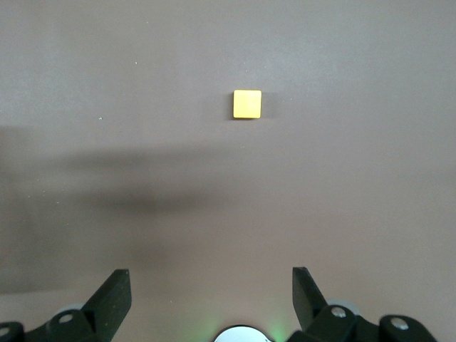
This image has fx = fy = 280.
TCP to the yellow block at (x=247, y=100) along tool axis (centimeters)	36.8
the yellow block at (x=247, y=100) L/R	right
up-down alignment to the yellow block at (x=247, y=100), tool frame (centimeters; positive means up)	+15.2
